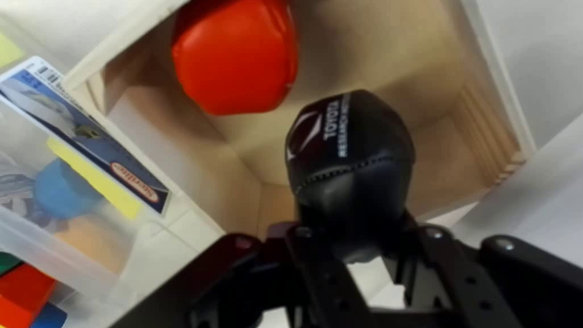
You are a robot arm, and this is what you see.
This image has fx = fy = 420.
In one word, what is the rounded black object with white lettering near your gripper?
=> Ball
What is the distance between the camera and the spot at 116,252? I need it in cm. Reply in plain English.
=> 27.8 cm or so.
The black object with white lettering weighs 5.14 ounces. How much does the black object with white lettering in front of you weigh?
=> 5.14 ounces
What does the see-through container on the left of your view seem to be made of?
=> Clear plastic
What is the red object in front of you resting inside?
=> A wooden box
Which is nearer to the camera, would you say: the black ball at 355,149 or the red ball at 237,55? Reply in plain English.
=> the black ball
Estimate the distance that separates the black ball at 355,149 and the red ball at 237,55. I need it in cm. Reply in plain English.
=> About 5.9 cm, straight-line.
